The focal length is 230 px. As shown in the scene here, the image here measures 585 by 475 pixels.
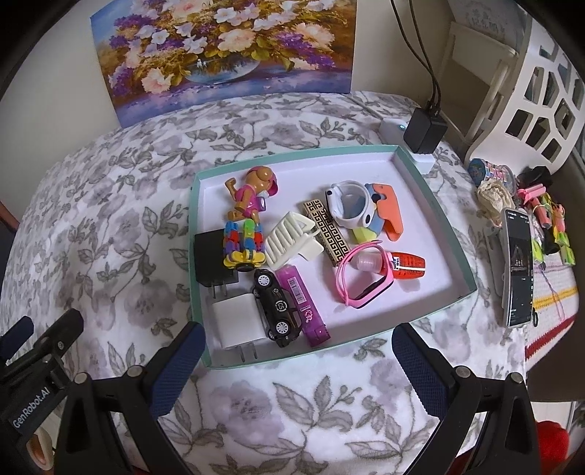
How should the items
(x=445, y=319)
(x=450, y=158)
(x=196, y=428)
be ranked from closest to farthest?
(x=196, y=428), (x=445, y=319), (x=450, y=158)

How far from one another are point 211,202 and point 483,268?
1.259 ft

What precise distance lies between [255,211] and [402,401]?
257 millimetres

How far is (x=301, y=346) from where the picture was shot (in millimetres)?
201

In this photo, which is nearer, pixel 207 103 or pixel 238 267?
pixel 238 267

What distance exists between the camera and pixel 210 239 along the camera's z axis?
21.3cm

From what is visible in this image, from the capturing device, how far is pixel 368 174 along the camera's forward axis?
0.955ft

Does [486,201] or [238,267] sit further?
[486,201]

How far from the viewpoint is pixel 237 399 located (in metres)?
0.179

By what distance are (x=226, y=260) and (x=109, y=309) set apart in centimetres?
19.1

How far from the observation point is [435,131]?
233 millimetres

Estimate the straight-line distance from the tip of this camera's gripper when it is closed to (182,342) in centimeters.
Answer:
6.9

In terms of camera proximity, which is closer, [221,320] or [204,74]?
[221,320]

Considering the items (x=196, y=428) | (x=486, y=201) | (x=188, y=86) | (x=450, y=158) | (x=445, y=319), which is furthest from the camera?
(x=188, y=86)

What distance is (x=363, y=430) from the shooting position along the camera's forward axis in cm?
16.4

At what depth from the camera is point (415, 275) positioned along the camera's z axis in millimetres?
214

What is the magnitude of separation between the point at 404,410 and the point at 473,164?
0.420m

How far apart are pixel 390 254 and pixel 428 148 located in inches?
8.12

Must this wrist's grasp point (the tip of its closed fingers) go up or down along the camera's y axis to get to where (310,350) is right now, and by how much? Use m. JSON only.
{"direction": "down", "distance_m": 0.051}

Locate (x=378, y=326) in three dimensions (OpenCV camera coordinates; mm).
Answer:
(83, 70, 209)

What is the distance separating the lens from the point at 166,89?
0.344 metres

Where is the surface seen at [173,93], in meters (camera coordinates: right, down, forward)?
(-0.284, -0.380, 0.359)

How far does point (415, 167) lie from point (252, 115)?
299mm

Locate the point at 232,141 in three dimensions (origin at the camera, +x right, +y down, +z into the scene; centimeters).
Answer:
(-10.6, -19.2, 32.5)

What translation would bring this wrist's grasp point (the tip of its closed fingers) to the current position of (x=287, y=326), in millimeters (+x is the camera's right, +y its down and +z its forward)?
(-8, 20, 50)

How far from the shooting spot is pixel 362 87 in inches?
16.69

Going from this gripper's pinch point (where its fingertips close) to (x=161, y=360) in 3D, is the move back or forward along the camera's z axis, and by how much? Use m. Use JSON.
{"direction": "back", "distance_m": 0.060}
